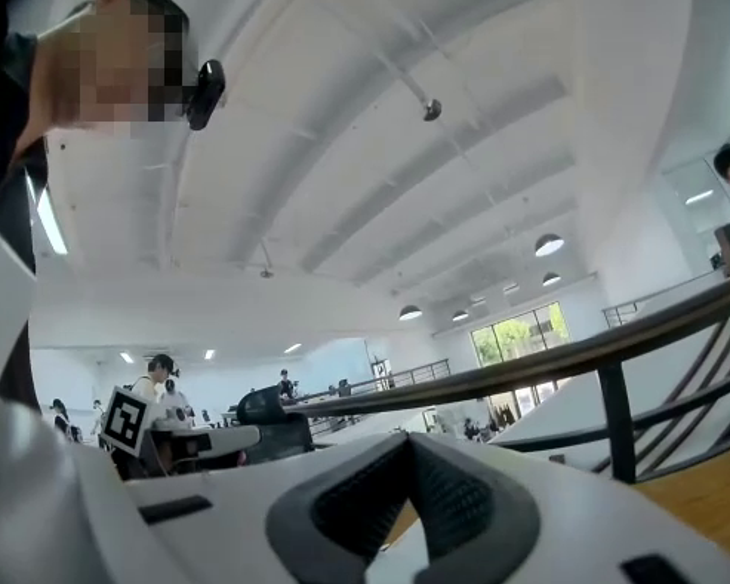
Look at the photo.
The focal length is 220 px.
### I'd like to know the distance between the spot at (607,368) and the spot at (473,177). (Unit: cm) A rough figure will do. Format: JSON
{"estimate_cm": 389}

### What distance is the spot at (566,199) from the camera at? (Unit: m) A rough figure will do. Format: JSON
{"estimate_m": 3.51}

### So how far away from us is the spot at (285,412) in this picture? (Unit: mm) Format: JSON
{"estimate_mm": 912}

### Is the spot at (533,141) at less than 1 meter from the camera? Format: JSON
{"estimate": false}

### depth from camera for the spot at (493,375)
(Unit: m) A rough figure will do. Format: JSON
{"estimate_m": 0.49}

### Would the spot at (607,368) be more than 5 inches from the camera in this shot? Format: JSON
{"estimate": true}

